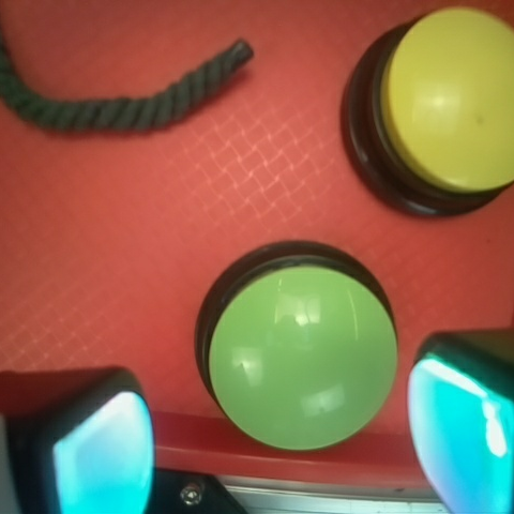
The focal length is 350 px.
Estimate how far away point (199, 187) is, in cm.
15.6
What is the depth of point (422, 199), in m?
0.148
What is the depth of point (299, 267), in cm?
12.8
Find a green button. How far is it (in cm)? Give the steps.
Position in the image: (303, 352)
Opposite edges: (209, 357), (396, 357)
Size in the image = 396 - 209 = 187 px
True size ≈ 7.0 cm
Distance = focal length · true size / size in the image = 350 · 7.0 / 187 = 13.1 cm
